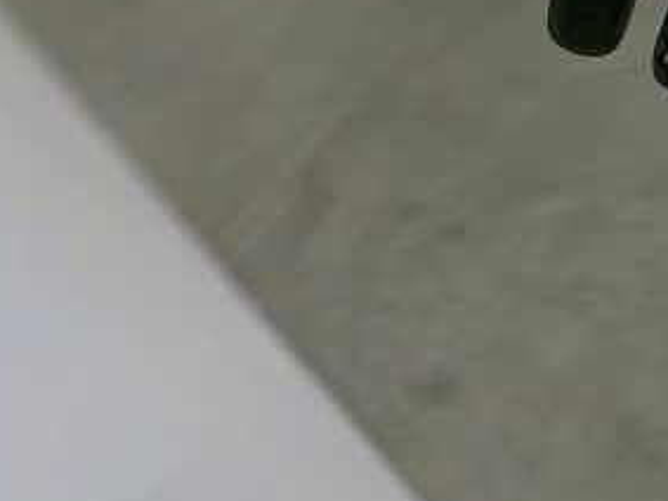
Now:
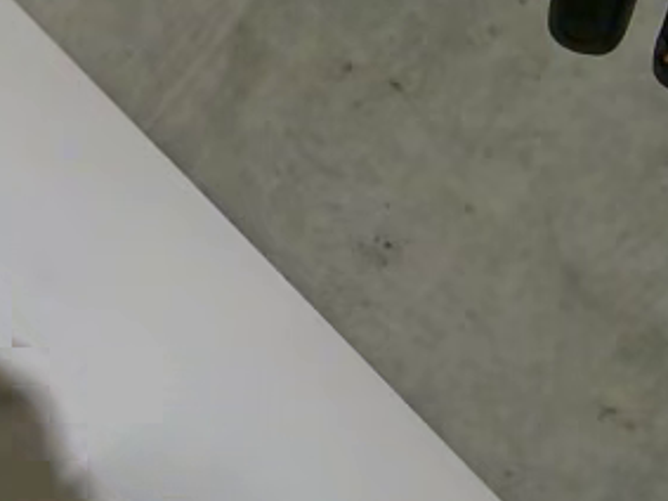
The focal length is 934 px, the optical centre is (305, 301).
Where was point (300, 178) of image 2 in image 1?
[360, 312]
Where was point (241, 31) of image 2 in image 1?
[311, 168]
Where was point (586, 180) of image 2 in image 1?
[645, 336]
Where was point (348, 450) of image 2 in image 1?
out of view
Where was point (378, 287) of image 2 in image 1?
[432, 425]
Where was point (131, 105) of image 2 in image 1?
[200, 230]
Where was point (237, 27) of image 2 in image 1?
[307, 163]
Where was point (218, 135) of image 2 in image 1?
[282, 265]
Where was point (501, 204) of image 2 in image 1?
[558, 353]
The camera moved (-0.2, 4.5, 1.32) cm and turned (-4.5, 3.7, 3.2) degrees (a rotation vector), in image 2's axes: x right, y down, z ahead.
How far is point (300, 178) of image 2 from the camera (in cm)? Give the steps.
Same point in image 1: (360, 312)
Lens distortion: small
Corrected for the turn = (360, 312) rotated by (4.5, -3.7, -3.2) degrees = (298, 237)
Parallax in y = 237 − 178 = 59 px
Pixels from centre = 237 − 301 = -64 px
Depth = (focal length × move down − pixels from centre × move ahead) / parallax = (934 × 4.5 − (-64) × 1.32) / 59 = (4203 − (-84.48)) / 59 = 4287.48 / 59 = 72.7 cm
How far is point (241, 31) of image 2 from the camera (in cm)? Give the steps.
Same point in image 1: (311, 168)
Lens distortion: small
Corrected for the turn = (311, 168) rotated by (4.5, -3.7, -3.2) degrees = (241, 93)
Parallax in y = 93 − 31 = 62 px
Pixels from centre = 93 − 301 = -208 px
Depth = (focal length × move down − pixels from centre × move ahead) / parallax = (934 × 4.5 − (-208) × 1.32) / 62 = (4203 − (-274.56)) / 62 = 4477.56 / 62 = 72.2 cm
